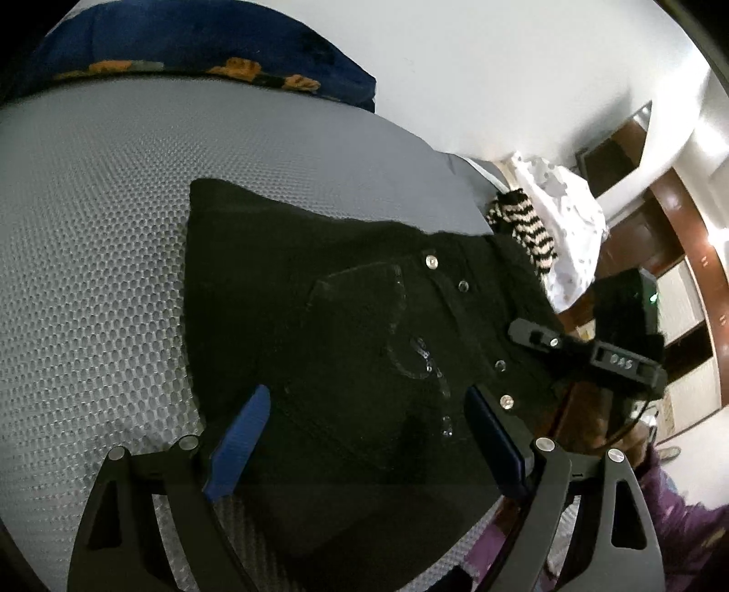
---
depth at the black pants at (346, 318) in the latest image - 15 cm.
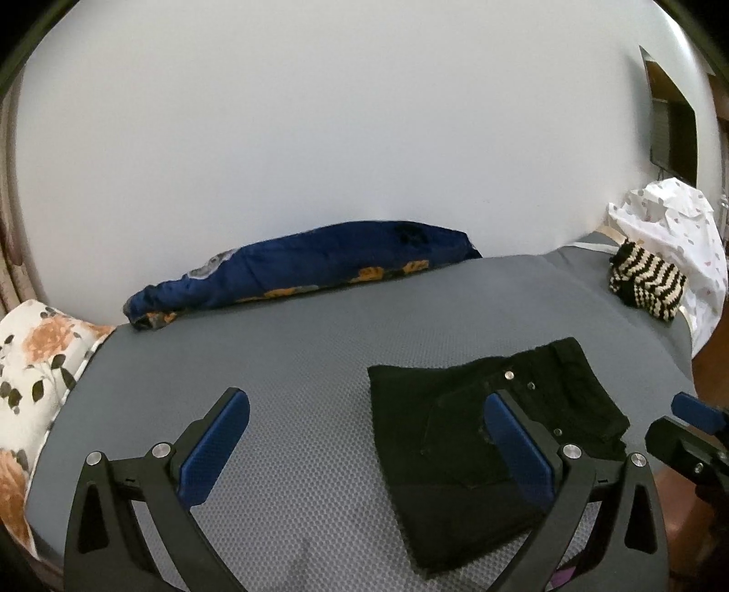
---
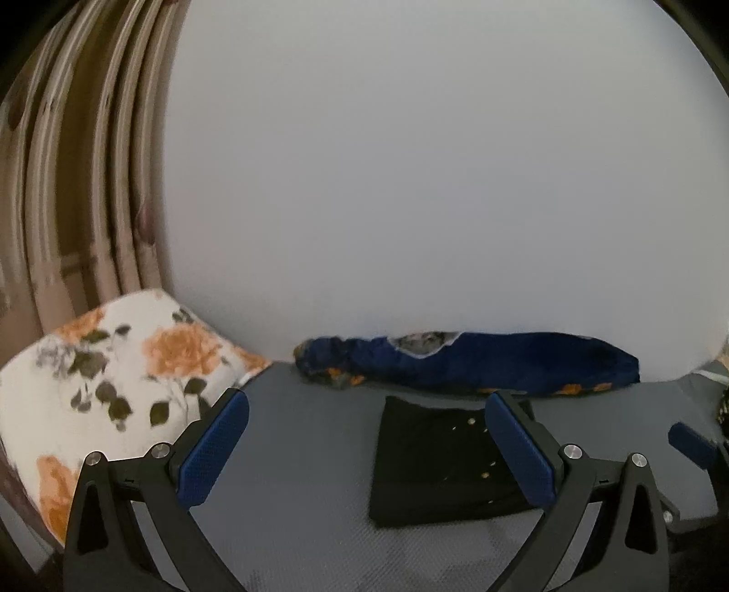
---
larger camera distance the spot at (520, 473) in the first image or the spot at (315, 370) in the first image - The spot at (315, 370) in the first image.
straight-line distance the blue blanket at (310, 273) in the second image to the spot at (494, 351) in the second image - 37 cm.
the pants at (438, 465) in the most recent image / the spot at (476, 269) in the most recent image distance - 39 cm.
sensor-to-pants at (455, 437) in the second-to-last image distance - 25 cm.
